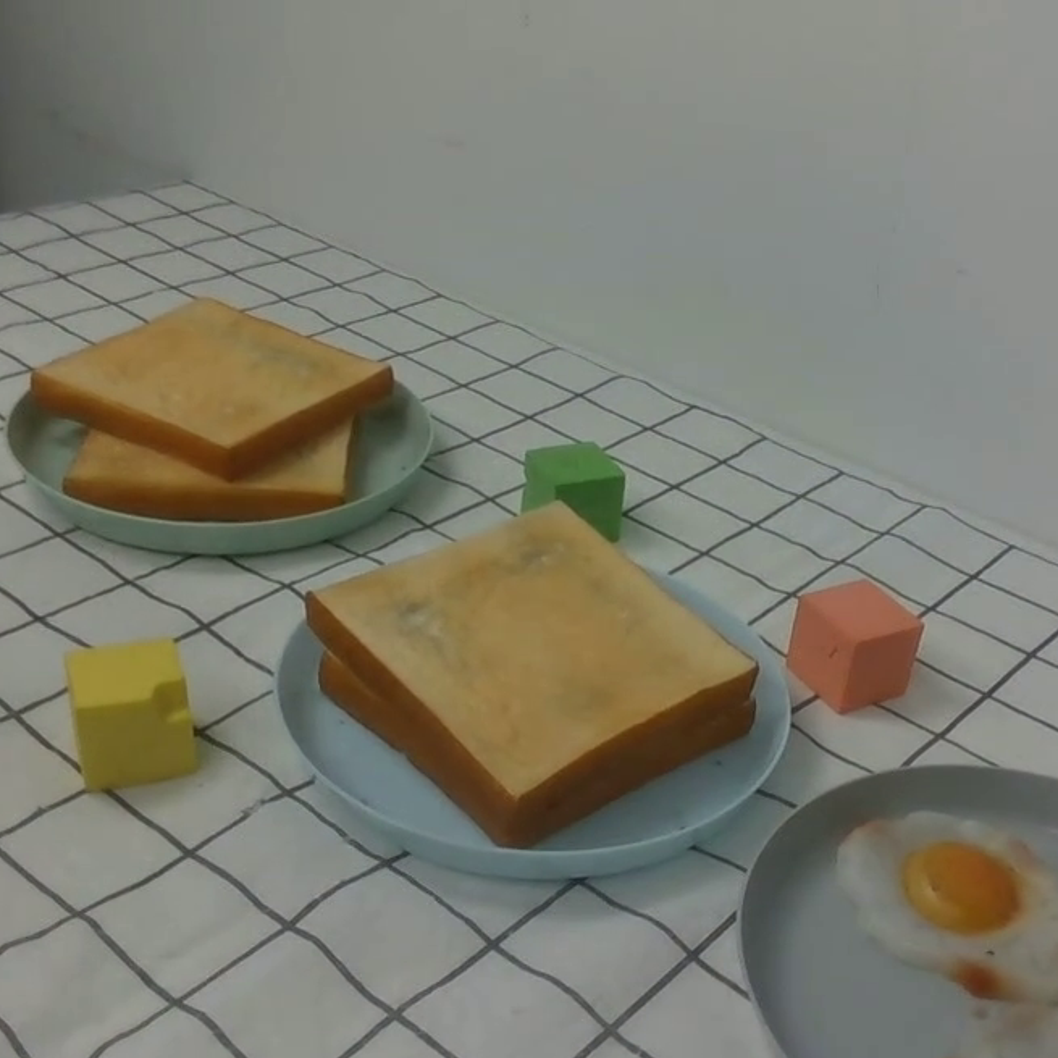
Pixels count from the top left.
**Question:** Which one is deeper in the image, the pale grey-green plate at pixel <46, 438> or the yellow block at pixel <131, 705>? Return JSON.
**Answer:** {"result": "pale grey-green plate"}

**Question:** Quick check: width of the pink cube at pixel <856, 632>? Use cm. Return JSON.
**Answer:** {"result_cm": 4.9}

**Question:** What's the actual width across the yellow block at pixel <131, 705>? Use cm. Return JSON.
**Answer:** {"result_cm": 3.6}

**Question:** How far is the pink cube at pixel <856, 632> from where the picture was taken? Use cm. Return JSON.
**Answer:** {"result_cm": 55.4}

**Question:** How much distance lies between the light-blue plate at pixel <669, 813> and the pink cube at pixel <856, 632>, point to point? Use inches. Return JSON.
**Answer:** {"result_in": 4.2}

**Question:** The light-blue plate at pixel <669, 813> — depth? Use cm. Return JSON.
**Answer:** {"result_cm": 50.5}

